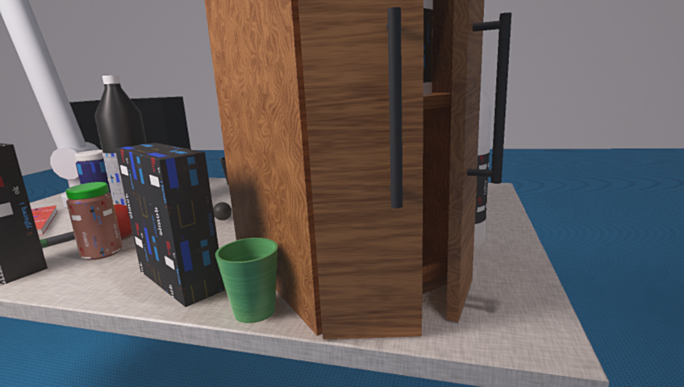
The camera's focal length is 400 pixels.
The distance separating the ball at (222, 211) and point (646, 325) is roughly 1577 millimetres.
Judging by eye, the box at (172, 218) is 501 millimetres from the camera.
In this image, point (68, 144) is behind the cup at (249, 277) by roughly 521 millimetres.
Measured point to point, the cup at (249, 277) and the jar at (93, 220) are 380 millimetres apart.
